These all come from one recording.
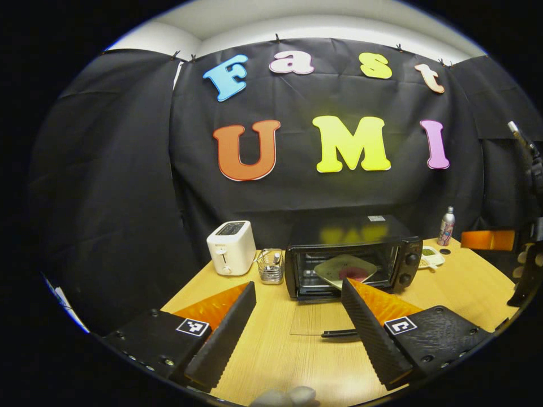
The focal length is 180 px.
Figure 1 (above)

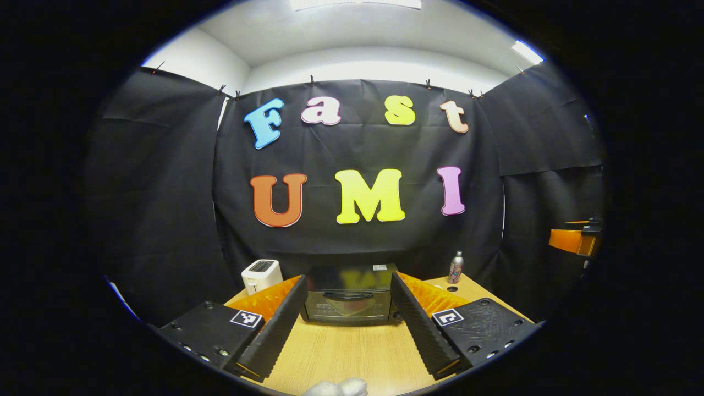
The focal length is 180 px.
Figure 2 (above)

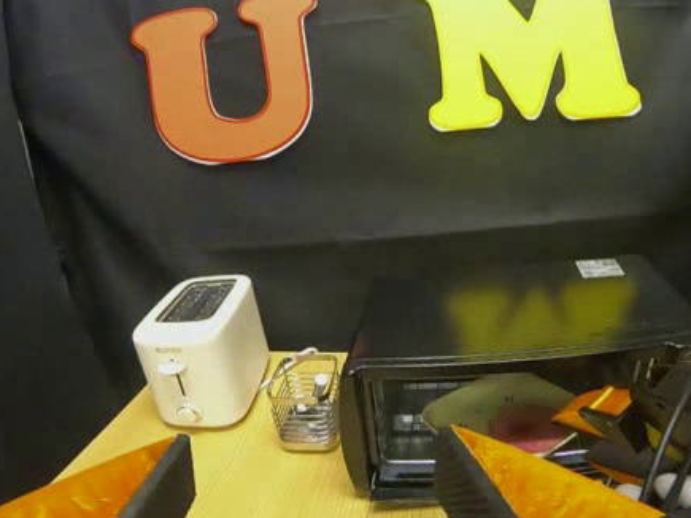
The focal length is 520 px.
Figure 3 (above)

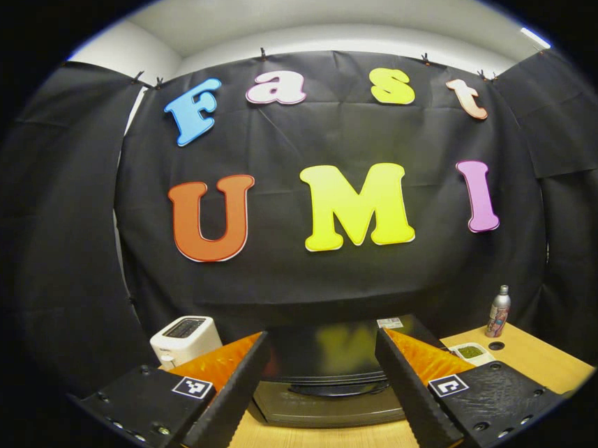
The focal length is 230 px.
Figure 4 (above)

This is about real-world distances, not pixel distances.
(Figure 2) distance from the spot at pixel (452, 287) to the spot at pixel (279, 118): 1279 millimeters
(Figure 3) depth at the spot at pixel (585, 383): 358 millimeters
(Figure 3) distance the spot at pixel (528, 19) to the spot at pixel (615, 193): 316 millimeters
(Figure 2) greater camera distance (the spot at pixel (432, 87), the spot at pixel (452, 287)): The spot at pixel (432, 87)
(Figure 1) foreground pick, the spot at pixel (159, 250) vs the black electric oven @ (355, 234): The black electric oven @ (355, 234)
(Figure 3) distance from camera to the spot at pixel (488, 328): 410 millimeters
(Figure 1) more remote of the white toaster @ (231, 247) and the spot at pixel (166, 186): The spot at pixel (166, 186)
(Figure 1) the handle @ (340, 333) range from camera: 246 millimeters
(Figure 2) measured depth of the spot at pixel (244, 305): 79 millimeters
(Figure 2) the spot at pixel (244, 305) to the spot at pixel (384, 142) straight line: 911 millimeters
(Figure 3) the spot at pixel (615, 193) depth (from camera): 672 millimeters
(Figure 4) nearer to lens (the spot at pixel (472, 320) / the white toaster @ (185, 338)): The white toaster @ (185, 338)
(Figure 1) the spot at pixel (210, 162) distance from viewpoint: 750 millimeters
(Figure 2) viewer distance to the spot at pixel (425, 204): 822 millimeters
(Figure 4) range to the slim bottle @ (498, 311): 359 millimeters
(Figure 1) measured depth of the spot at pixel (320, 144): 689 millimeters
